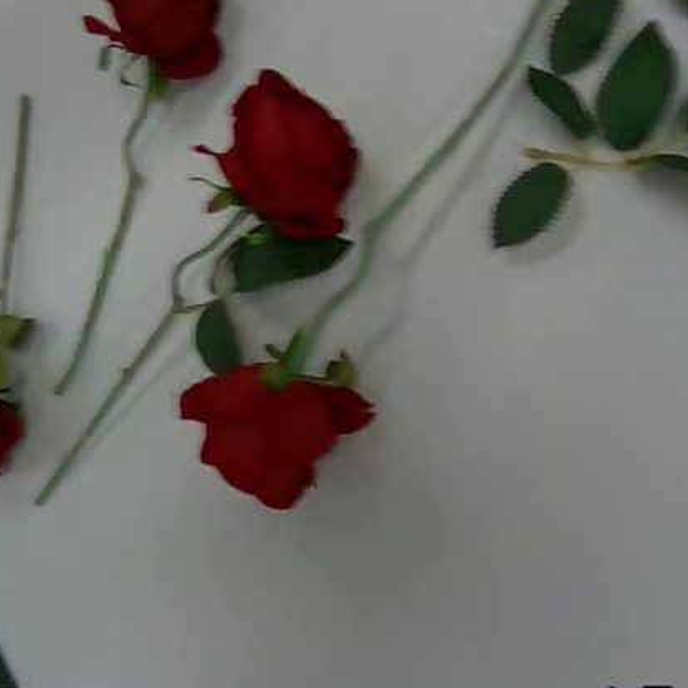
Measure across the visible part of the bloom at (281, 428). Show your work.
True size ≈ 6.1 cm
Edge pixels: (225, 376), (316, 460)
Apparent size = sqrt((316 - 225)^2 + (460 - 376)^2) = 124 px
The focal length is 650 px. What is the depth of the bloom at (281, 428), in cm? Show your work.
Distance from the camera = focal length * true size / apparent size = 650 * 6.1 / 124 = 32.0 cm
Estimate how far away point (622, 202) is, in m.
0.29
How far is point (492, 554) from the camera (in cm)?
30.8
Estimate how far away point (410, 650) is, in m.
0.32
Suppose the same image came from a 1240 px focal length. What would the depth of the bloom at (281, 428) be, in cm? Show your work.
Distance from the camera = focal length * true size / apparent size = 1240 * 6.1 / 124 = 61.0 cm
